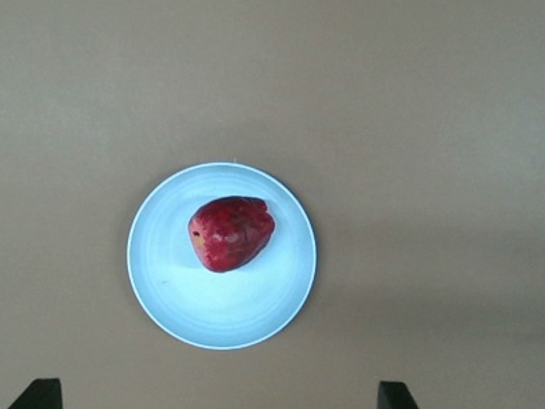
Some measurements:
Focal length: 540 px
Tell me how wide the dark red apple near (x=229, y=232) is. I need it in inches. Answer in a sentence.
The dark red apple near (x=229, y=232) is roughly 3.2 inches across.
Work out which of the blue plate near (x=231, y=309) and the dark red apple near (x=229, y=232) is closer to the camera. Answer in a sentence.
Weighing the blue plate near (x=231, y=309) against the dark red apple near (x=229, y=232) for camera distance, the nearer is the dark red apple.
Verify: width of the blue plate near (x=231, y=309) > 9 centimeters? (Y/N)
Y.
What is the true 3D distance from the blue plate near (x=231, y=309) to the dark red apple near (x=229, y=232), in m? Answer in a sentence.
The distance separating the blue plate near (x=231, y=309) and the dark red apple near (x=229, y=232) is roughly 0.121 meters.
